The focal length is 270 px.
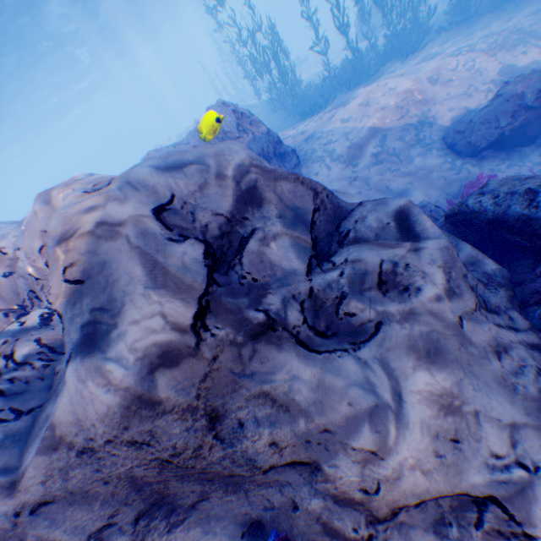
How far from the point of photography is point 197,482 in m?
2.30

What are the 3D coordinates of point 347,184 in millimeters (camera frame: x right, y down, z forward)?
(2261, -2536, 7996)

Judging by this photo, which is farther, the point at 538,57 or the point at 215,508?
the point at 538,57

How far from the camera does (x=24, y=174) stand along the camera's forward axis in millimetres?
65250

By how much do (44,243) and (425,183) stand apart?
8.44 m

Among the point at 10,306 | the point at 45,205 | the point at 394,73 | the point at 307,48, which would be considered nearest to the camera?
the point at 45,205

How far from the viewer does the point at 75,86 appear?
34.8 m

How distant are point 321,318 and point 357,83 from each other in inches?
632

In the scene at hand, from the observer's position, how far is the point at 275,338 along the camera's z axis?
7.20 feet

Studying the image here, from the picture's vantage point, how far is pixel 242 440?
195 cm

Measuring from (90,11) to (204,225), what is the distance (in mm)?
30719

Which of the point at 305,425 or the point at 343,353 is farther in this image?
the point at 343,353

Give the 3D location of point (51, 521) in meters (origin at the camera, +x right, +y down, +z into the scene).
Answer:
(-1.68, 1.93, 2.08)

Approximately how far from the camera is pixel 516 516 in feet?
5.78

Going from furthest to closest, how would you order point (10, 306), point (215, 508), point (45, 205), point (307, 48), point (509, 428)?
point (307, 48), point (10, 306), point (45, 205), point (215, 508), point (509, 428)

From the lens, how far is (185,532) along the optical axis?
2.44m

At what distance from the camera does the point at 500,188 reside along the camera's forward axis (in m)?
3.43

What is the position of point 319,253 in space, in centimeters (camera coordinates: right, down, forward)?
(55, -20, 306)

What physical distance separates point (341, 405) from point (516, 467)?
1.13 meters

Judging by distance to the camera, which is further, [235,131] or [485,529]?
[235,131]

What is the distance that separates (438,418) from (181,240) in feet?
7.99

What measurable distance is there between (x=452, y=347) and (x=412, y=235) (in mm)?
1206

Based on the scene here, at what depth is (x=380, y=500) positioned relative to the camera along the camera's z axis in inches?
77.0
